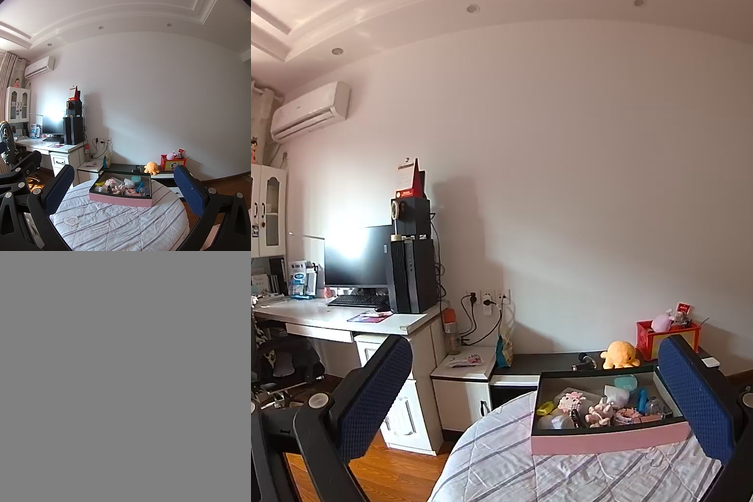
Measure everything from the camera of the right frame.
Looking at this photo, what's the depth of the shallow pink box at (606, 442) (m)? Reply in plain English.
Answer:
0.40 meters, roughly.
Tell me the distance from the camera to pixel (310, 195). [m] Reply in plain English.
Answer:
1.94 meters, roughly.
From where this photo was taken, how far away is pixel (550, 491) (m)? Reply in plain English.
Answer:
0.33 meters.
Could you tell me how far apart the shallow pink box at (606, 442) and pixel (278, 230) really are (m)? Reply in plain English.
Answer:
roughly 2.56 meters
